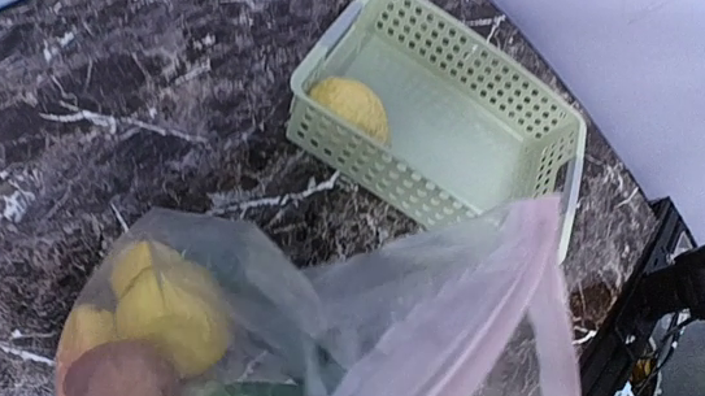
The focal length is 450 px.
(1) The lemon @ 344,96 length in cm?
Solution: 7.0 cm.
